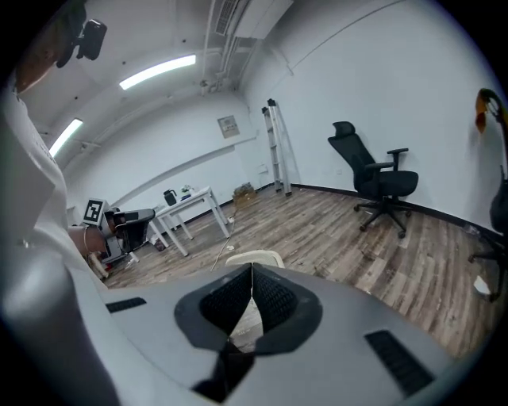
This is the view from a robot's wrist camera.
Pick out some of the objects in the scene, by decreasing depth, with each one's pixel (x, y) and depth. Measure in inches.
- cardboard box: [244, 200]; 121.6 in
- white table: [168, 216]; 111.2 in
- metal ladder: [271, 114]; 76.9 in
- black kettle: [170, 195]; 58.5 in

